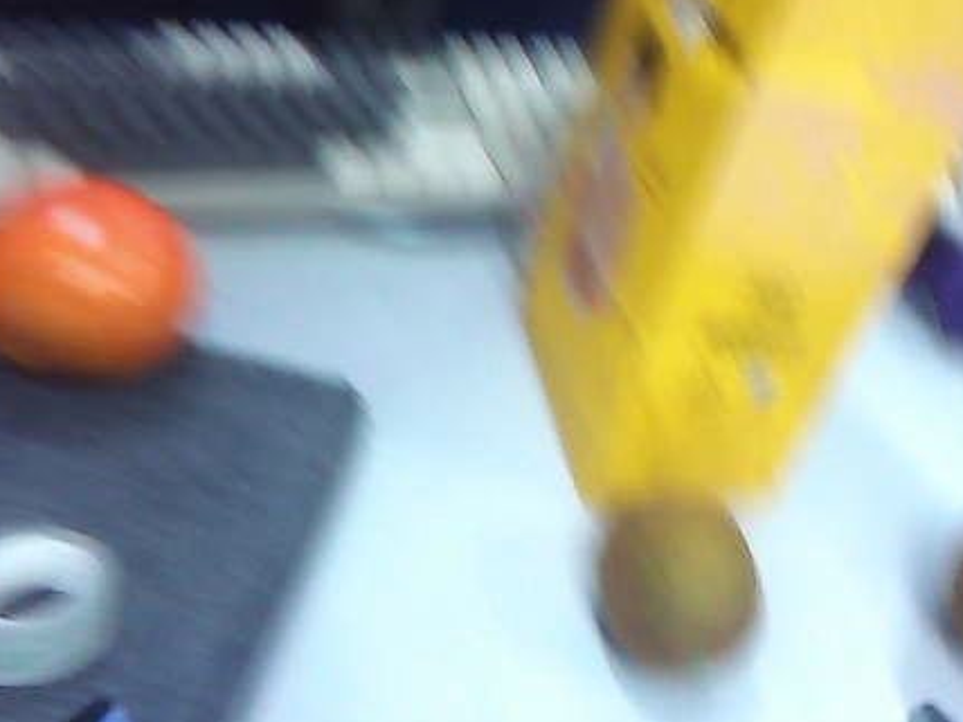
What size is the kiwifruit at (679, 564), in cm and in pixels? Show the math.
Actual size ≈ 6.0 cm
Opposite edges: (679, 498), (679, 669)
Size in the image = 669 - 498 = 171 px
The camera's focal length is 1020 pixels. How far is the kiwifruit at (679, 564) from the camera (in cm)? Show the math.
Depth = focal length × actual size / size in the image = 1020 × 6.0 / 171 = 35.8 cm
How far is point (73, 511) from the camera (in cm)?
35.2
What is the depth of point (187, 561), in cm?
34.7
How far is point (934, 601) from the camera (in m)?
0.443
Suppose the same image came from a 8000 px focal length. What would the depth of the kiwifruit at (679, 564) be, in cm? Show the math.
Depth = focal length × actual size / size in the image = 8000 × 6.0 / 171 = 280.7 cm
